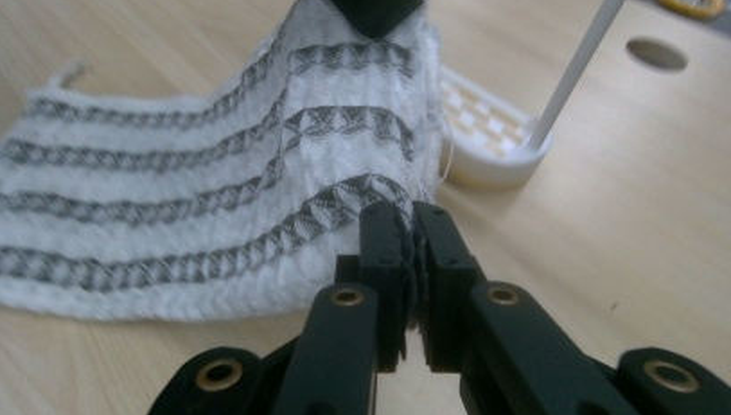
Q1. Find the cloth. Give the pixel, then the depth in metres. It may not be in the frame, in which case answer "absent".
A1. (191,198), 0.211m

